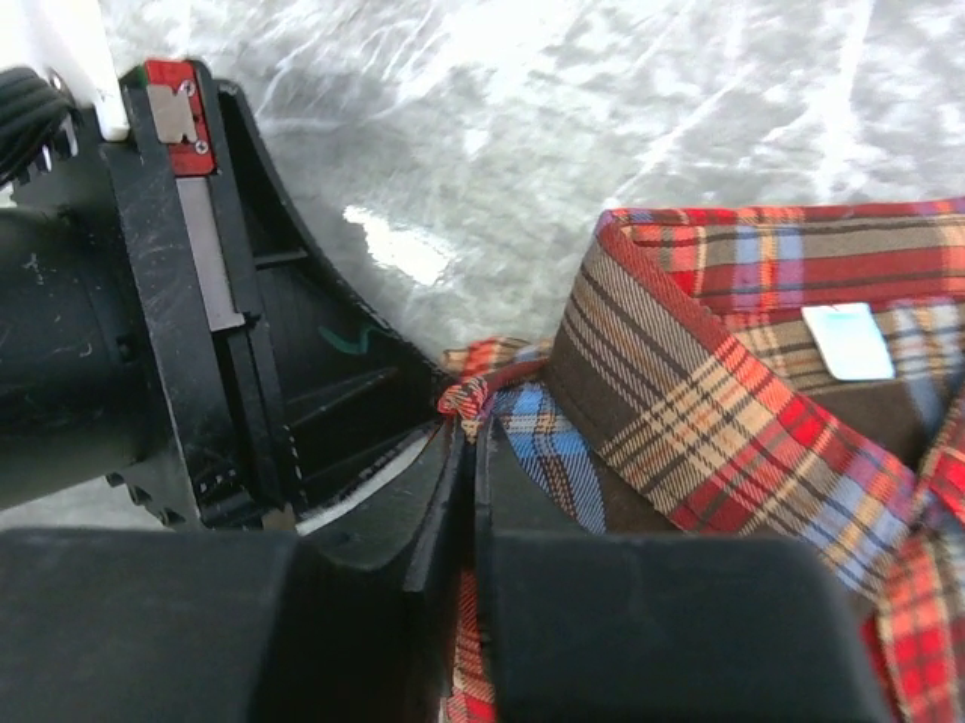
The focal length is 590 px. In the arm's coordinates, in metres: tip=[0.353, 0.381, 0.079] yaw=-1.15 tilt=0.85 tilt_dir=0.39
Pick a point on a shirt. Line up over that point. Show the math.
Shirt: pixel (682, 405)
Going straight down, the gripper lands at: (474, 405)
Offset right in the picture ~ 0.049 m
Offset up in the picture ~ 0.007 m
Picture right, in the arm's axes = (cos(yaw), sin(yaw)) = (cos(-1.15), sin(-1.15)) = (0.408, -0.913)
Picture up, in the arm's axes = (-sin(yaw), cos(yaw)) = (0.913, 0.408)
Move = offset right * picture right + offset up * picture up = 0.049 * (0.408, -0.913) + 0.007 * (0.913, 0.408) = (0.026, -0.042) m
Goal = tip + move = (0.353, 0.381) + (0.026, -0.042) = (0.379, 0.339) m
Length of the move = sqrt(0.026**2 + (-0.042)**2) = 0.049 m
Lined up before moving (within 0.02 m)? 0.049 >= 0.02, so no
